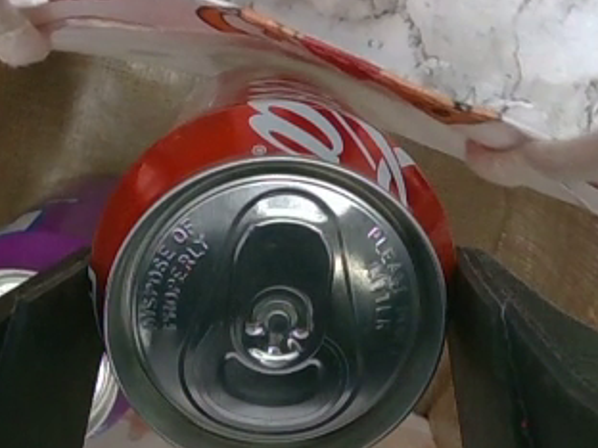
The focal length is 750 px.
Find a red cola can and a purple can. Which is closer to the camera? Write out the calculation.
Red cola can: pixel (275, 253), depth ≈ 11.7 cm
Purple can: pixel (58, 228), depth ≈ 21.4 cm
Depths: 11.7 < 21.4
Closer: red cola can
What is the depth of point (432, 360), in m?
0.125
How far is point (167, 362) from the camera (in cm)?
12.1
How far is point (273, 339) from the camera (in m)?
0.120
